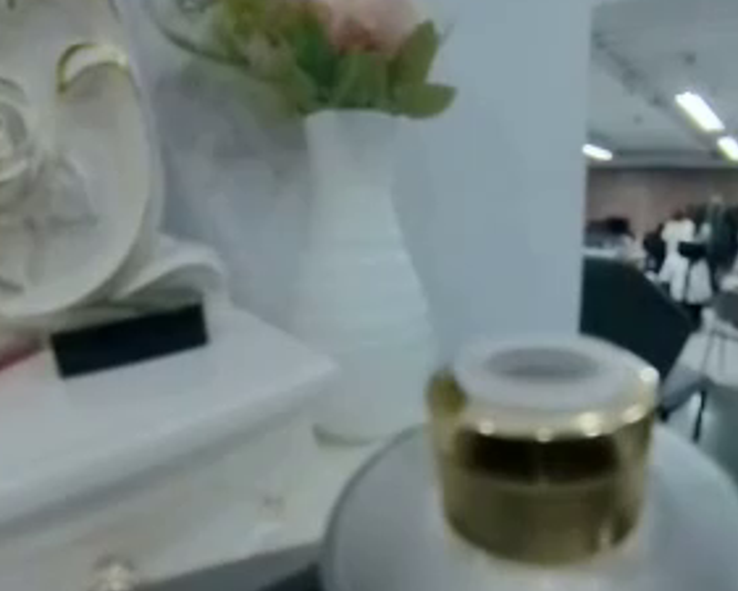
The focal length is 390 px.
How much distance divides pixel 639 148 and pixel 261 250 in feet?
16.180

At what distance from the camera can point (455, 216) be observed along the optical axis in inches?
15.80

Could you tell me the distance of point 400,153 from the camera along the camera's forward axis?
0.357m

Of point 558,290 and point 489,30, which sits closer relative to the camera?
point 489,30

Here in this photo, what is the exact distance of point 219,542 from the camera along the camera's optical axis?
131 millimetres

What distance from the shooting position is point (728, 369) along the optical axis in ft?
6.691

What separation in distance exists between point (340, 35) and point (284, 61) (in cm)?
3.6

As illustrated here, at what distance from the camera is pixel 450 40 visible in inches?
14.34

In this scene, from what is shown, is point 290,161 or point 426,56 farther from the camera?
point 290,161

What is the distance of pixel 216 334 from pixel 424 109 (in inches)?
6.95

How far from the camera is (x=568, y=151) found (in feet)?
1.646

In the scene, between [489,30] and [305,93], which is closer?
[305,93]

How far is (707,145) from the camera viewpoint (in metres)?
3.241

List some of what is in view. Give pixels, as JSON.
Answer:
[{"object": "frosted white small bottle", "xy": [542, 587]}]

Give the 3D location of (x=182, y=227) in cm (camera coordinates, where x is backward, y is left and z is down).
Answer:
(-26.4, 11.9, -4.3)

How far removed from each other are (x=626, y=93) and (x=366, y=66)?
4242 mm

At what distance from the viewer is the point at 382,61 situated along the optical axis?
22.0cm

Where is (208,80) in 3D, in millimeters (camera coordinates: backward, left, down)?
(-251, 107, -133)
